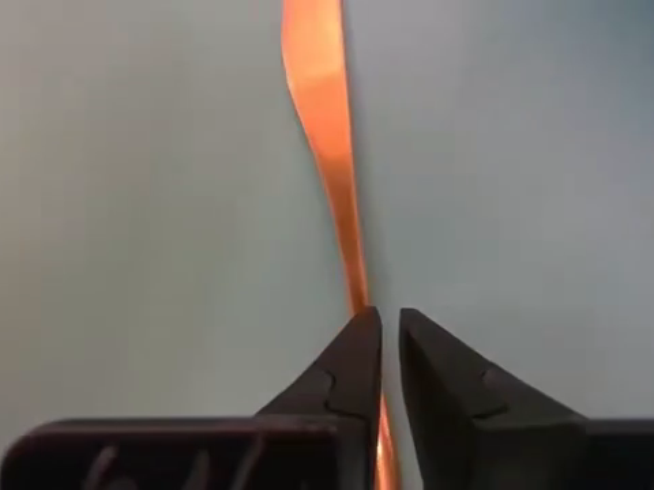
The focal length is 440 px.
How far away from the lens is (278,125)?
0.114 m

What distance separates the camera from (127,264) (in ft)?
0.387

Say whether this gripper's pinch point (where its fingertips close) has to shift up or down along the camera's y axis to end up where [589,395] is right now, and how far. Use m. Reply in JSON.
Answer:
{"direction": "down", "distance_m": 0.026}

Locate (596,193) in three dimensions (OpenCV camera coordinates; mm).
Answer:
(75, -14, 119)

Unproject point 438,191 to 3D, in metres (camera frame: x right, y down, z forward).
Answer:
(0.030, -0.015, 0.118)

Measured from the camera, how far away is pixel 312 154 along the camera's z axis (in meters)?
0.115

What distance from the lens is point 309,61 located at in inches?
4.36

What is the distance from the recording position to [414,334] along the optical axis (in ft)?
0.286

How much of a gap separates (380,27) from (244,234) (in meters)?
0.063

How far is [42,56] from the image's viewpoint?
0.360ft

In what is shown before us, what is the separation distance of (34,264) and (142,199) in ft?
0.108

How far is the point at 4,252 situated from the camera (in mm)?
116

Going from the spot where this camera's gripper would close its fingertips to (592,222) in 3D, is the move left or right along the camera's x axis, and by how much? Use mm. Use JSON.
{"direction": "right", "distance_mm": 59}

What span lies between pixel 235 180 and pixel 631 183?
0.109 meters

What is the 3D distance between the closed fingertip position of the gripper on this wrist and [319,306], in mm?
22

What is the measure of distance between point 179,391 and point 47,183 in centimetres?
6.4

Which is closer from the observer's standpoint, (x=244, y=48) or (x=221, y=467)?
(x=221, y=467)

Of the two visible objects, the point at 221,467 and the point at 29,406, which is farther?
the point at 29,406

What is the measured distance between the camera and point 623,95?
0.115 meters

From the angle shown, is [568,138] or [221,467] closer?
[221,467]

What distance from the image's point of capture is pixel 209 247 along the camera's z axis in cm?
11.8

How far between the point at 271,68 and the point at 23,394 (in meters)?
0.109

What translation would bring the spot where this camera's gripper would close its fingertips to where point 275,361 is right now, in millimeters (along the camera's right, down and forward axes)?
(-30, 12, 15)

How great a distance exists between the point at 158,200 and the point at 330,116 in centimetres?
4.9

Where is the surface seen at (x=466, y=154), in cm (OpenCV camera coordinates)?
(3.7, -2.4, 11.7)
